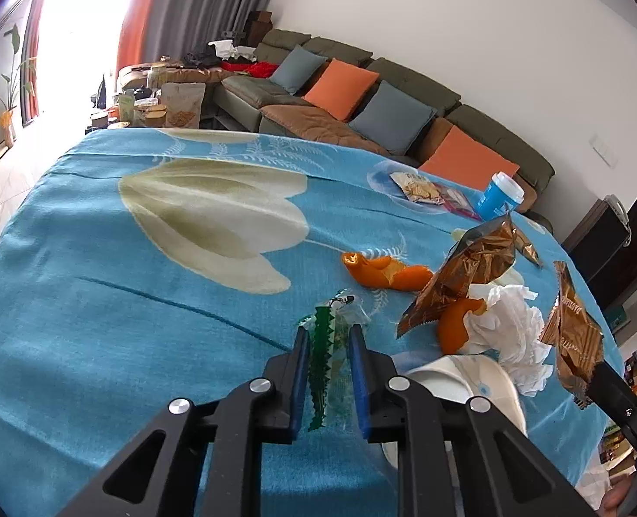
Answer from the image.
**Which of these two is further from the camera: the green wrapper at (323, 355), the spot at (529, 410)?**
My answer is the spot at (529, 410).

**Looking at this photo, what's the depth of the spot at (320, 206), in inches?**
That's 9 inches.

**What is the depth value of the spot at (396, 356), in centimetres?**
14 centimetres from the camera.

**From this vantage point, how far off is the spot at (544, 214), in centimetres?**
Approximately 117 centimetres.

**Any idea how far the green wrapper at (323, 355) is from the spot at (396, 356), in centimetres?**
Straight line: 6 centimetres.

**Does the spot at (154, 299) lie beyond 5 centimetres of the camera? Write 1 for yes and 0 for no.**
1

